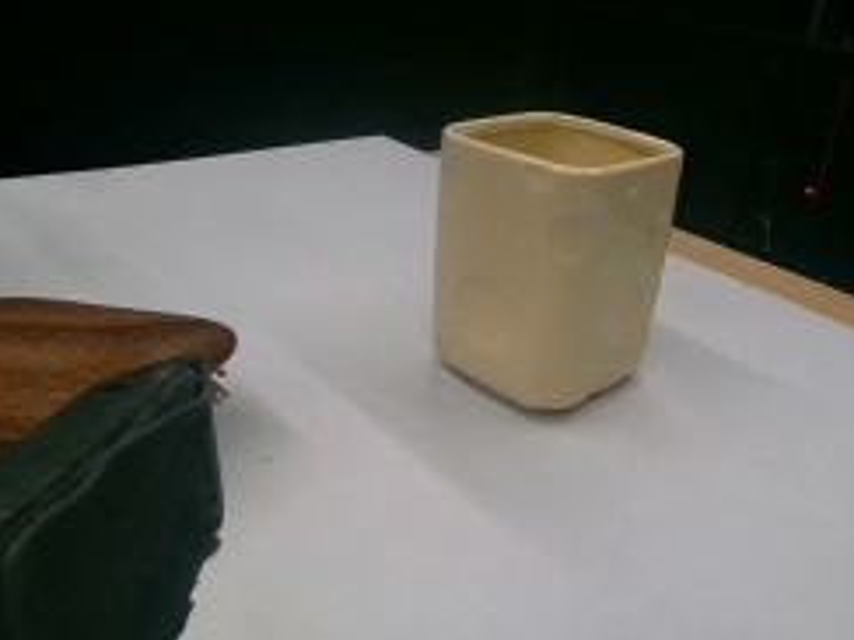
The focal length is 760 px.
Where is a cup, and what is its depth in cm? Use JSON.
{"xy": [558, 183], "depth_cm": 27.2}
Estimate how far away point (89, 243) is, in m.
0.44
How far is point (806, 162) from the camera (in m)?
2.06
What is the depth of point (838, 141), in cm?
201.7
